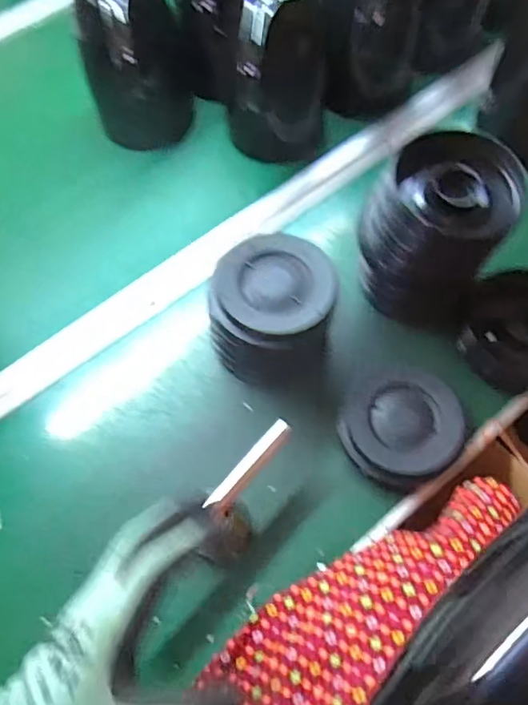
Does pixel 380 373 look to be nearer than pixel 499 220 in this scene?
No

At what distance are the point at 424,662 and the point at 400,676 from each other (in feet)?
0.04

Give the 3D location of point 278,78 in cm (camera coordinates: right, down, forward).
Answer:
(1.6, -31.7, 64.0)

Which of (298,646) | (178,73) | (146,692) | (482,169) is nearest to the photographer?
(298,646)

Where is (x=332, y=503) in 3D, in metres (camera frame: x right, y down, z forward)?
(0.065, 0.143, 0.525)

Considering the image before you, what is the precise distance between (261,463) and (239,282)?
16.6cm

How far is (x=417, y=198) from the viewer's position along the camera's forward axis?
51.0cm

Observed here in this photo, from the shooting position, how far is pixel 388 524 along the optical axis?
1.689 ft

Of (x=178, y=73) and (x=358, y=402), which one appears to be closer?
(x=358, y=402)

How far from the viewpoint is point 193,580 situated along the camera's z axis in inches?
19.81

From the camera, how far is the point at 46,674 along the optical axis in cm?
29.6

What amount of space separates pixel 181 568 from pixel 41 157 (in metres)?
0.55

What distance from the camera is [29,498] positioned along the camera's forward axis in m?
0.54

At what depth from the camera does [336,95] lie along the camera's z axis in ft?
2.30

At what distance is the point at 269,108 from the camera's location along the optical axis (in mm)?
658

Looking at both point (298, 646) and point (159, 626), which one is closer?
point (298, 646)

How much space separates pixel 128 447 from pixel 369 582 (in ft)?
0.89

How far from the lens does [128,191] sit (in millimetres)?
735

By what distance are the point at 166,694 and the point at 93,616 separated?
0.678ft

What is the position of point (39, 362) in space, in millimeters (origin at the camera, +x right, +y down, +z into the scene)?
(-241, 11, 594)

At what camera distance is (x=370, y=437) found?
1.729 feet

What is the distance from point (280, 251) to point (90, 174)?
35.2 cm

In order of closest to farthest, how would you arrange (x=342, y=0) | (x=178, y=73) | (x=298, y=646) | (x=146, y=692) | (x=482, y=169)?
(x=298, y=646) → (x=146, y=692) → (x=482, y=169) → (x=342, y=0) → (x=178, y=73)
